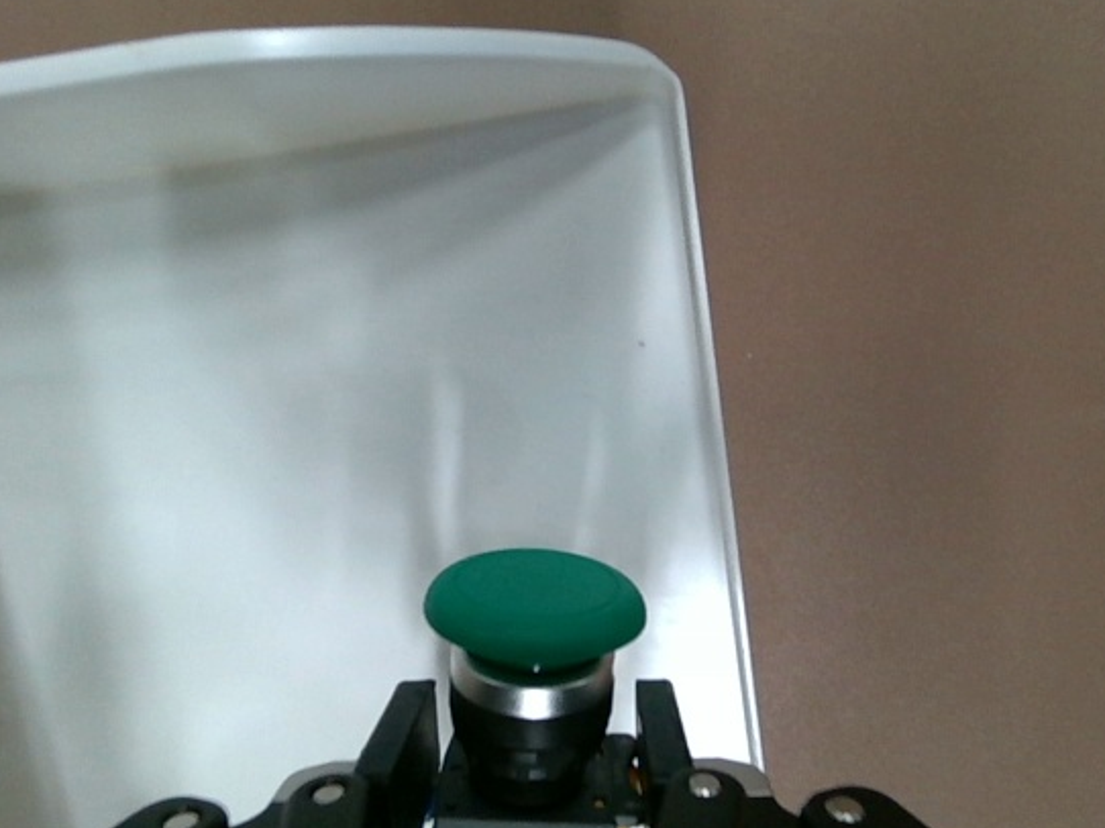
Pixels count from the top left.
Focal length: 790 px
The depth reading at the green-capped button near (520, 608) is five inches.
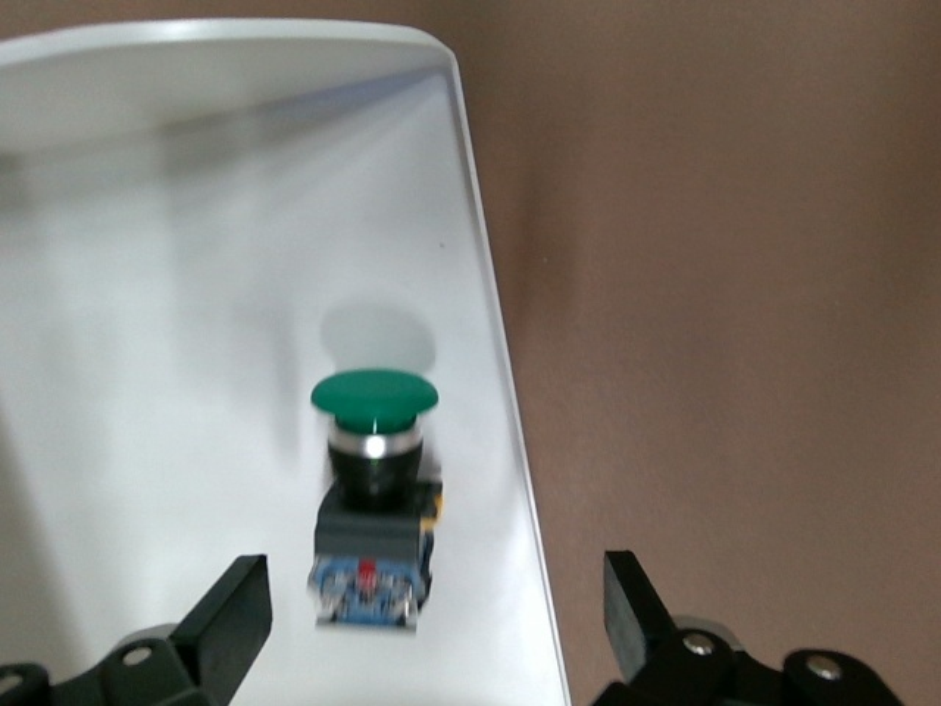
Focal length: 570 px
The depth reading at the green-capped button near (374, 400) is seven inches.
